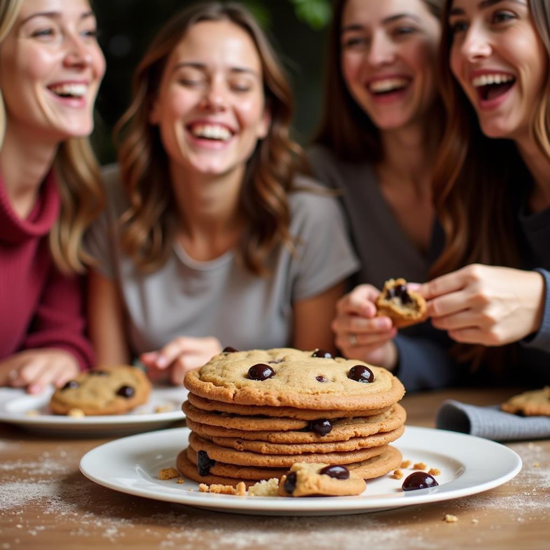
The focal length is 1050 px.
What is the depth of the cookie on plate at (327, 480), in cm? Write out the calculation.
Endpoints: (279, 481), (365, 481)
Real size ≈ 7.1 cm
Size in the image = 365 − 279 = 86 px
Distance from the camera = focal length × real size ÷ size in the image = 1050 × 7.1 ÷ 86 = 86.7 cm
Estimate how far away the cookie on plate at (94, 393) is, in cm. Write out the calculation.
Endpoints: (50, 399), (151, 388)
Real size ≈ 11.4 cm
Size in the image = √((151 − 50)² + (399 − 388)²) = 102 px
Distance from the camera = focal length × real size ÷ size in the image = 1050 × 11.4 ÷ 102 = 117.4 cm
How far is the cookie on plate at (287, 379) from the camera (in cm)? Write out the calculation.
Endpoints: (184, 376), (404, 392)
Real size ≈ 19.5 cm
Size in the image = √((404 − 184)² + (392 − 376)²) = 221 px
Distance from the camera = focal length × real size ÷ size in the image = 1050 × 19.5 ÷ 221 = 92.6 cm
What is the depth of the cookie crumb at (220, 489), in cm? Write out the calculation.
Endpoints: (198, 487), (236, 490)
Real size ≈ 3.3 cm
Size in the image = √((236 − 198)² + (490 − 487)²) = 38 px
Distance from the camera = focal length × real size ÷ size in the image = 1050 × 3.3 ÷ 38 = 91.2 cm
